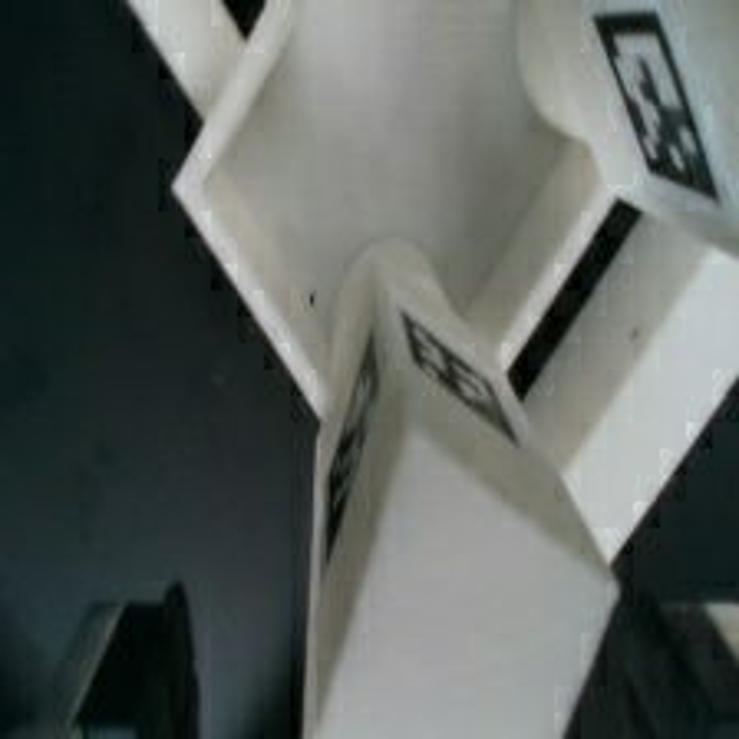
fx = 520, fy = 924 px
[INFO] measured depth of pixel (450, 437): 0.06m
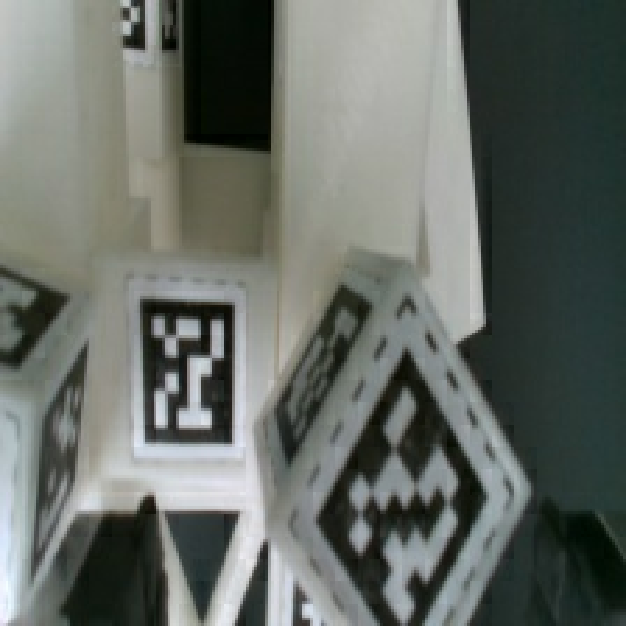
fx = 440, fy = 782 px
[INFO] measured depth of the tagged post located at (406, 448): 0.07m
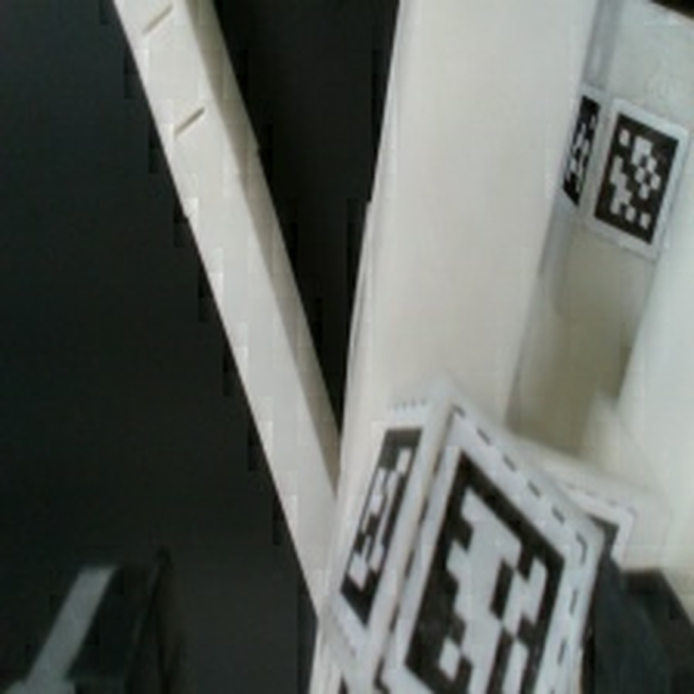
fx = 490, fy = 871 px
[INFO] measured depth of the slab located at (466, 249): 0.09m
